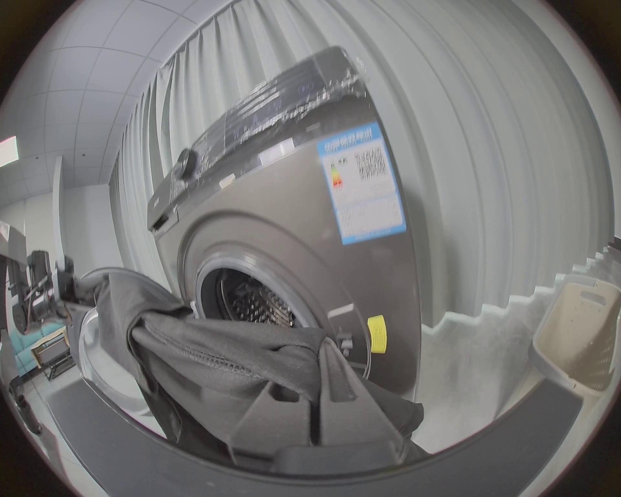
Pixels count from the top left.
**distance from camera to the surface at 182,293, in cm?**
36.8

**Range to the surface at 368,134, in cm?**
14.0

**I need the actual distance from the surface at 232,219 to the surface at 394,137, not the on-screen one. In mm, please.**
685

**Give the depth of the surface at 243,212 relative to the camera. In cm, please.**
21.7

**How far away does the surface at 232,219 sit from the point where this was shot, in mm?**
232

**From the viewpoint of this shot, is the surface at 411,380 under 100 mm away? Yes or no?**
no

